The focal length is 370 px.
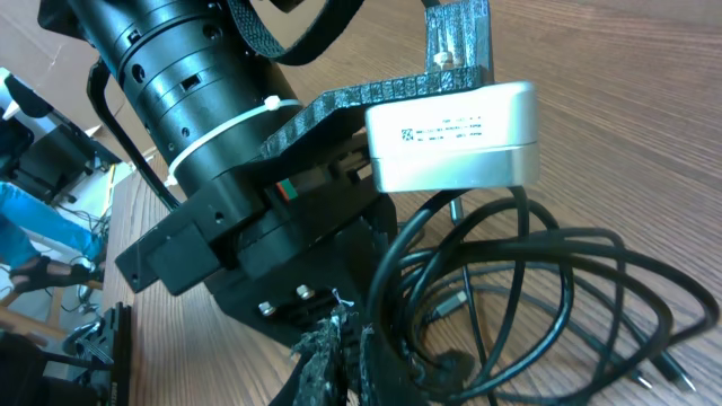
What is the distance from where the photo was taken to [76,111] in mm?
696

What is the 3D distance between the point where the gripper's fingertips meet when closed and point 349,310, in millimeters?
28

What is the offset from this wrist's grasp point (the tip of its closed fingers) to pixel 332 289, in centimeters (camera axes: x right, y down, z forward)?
(-0.8, -0.6, 2.6)

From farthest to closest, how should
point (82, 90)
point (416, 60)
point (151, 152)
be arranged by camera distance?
point (151, 152), point (82, 90), point (416, 60)

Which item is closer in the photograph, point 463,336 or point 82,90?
point 463,336

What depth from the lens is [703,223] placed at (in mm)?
271

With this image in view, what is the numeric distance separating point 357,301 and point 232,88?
0.081 meters

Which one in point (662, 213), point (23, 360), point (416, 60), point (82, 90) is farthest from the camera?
point (82, 90)

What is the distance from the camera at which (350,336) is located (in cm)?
8.5

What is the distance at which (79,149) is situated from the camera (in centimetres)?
329.6

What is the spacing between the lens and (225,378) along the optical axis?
0.373 metres

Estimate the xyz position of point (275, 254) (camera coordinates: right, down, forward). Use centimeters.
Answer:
(-2.1, 1.4, 9.5)

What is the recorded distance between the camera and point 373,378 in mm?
63

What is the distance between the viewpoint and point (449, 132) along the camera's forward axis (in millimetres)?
86

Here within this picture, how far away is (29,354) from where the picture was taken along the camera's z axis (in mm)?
326

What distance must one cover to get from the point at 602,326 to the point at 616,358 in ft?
0.072

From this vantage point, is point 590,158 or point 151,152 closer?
point 590,158

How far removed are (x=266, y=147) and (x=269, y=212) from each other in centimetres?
2.3

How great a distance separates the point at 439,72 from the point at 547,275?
26.7 cm

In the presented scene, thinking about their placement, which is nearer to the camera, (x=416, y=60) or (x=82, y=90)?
(x=416, y=60)

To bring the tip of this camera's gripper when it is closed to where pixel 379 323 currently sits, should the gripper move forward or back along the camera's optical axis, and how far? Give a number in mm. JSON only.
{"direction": "forward", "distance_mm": 29}

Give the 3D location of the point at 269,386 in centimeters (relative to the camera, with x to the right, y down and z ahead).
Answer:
(-8.5, 17.6, 34.6)

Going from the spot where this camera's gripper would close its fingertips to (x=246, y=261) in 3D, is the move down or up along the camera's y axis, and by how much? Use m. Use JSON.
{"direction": "up", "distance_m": 0.019}

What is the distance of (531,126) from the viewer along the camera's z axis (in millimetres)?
84

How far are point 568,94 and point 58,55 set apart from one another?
2.658 feet

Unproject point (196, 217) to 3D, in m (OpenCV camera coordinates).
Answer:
(-0.041, 0.004, 0.094)

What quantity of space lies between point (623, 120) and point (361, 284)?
361 mm
